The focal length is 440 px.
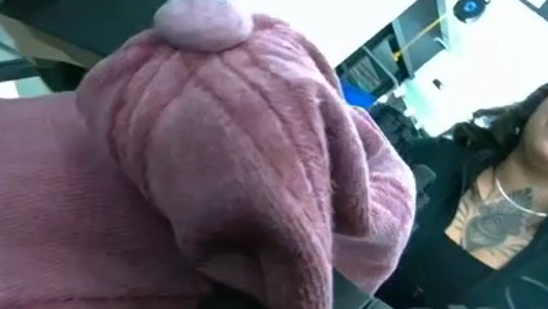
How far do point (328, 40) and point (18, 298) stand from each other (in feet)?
12.51

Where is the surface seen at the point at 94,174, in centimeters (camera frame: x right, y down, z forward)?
(-3.8, 0.4, 9.0)

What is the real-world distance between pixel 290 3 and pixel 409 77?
1.41 metres

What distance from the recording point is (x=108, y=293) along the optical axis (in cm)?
8.6

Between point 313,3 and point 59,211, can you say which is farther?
point 313,3

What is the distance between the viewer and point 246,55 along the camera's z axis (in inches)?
3.35

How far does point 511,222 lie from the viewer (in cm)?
85.6

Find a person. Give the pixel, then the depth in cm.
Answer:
[544, 177], 87.0 cm

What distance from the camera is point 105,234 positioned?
0.09 m

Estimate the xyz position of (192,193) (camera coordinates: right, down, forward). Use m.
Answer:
(-0.015, 0.007, 0.079)

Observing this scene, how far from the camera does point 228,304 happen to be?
0.235 feet

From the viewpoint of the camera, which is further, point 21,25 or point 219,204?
point 21,25

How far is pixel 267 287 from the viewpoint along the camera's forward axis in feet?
0.25

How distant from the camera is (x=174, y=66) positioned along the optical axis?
85 mm

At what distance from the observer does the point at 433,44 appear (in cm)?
420.0

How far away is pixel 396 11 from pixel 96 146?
3987mm

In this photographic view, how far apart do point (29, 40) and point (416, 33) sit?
436.6cm

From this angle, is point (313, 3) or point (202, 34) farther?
point (313, 3)
